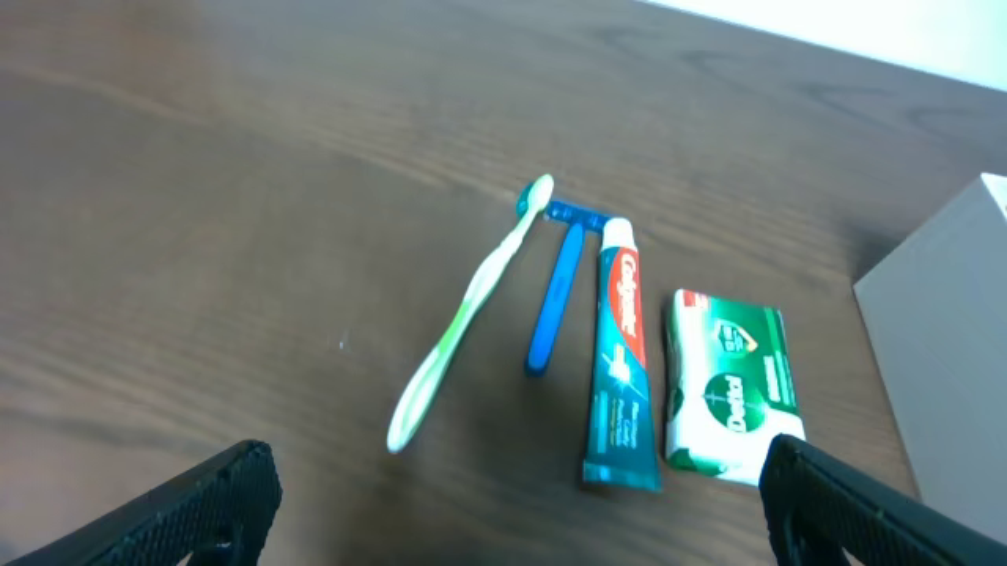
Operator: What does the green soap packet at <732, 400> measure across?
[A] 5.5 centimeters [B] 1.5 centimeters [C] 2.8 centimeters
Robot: A
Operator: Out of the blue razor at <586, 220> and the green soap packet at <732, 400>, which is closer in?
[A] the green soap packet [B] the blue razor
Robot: A
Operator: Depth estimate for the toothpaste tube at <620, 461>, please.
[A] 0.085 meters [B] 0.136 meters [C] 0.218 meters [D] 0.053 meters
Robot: C
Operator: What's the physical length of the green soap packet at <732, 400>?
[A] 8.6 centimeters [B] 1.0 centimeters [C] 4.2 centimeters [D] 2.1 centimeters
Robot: A
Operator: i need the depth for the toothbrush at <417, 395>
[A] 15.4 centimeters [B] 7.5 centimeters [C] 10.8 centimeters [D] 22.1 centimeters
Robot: D
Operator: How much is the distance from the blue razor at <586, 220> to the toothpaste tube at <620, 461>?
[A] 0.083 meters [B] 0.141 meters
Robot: B
